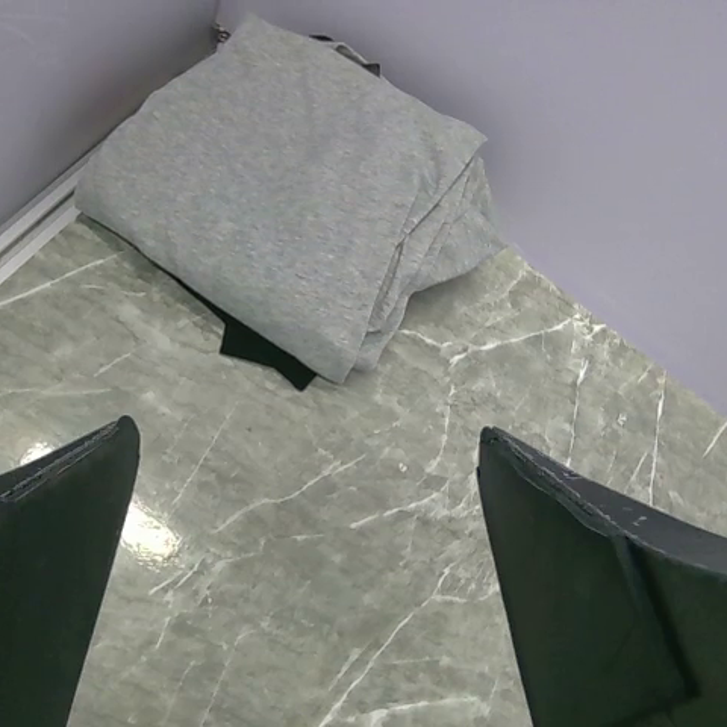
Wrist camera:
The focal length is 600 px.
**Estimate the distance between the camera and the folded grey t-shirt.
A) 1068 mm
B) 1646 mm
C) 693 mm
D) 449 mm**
D

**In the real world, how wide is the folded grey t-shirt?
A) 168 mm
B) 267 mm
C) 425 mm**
B

